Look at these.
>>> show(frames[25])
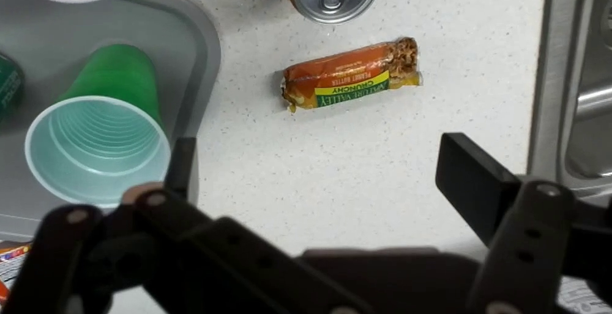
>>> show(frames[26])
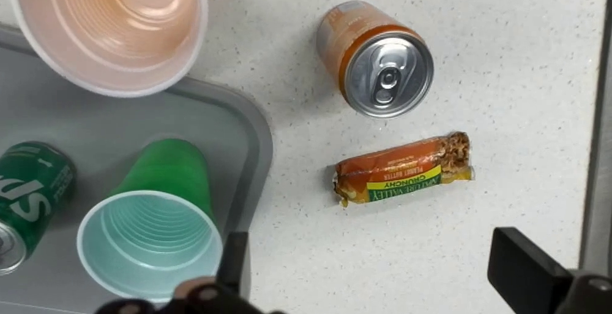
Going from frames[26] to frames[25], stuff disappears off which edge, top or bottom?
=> top
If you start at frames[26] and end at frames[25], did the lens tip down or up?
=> down
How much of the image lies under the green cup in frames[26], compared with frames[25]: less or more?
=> less
